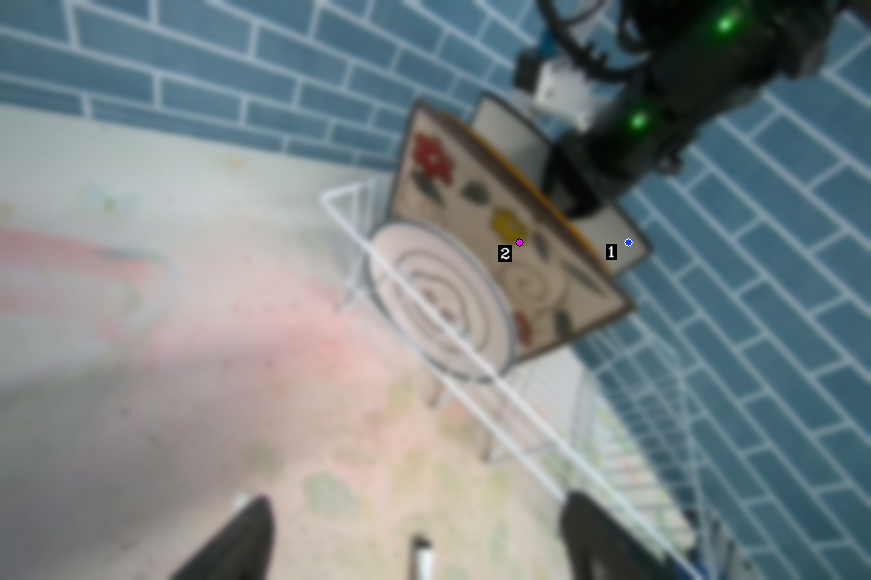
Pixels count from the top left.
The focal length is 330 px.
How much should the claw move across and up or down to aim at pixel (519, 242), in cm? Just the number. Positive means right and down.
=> +8.6, -2.0
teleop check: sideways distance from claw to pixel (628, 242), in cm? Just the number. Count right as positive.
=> +19.1
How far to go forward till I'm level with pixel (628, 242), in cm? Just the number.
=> 22.5
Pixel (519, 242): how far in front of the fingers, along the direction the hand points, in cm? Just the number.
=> 20.3
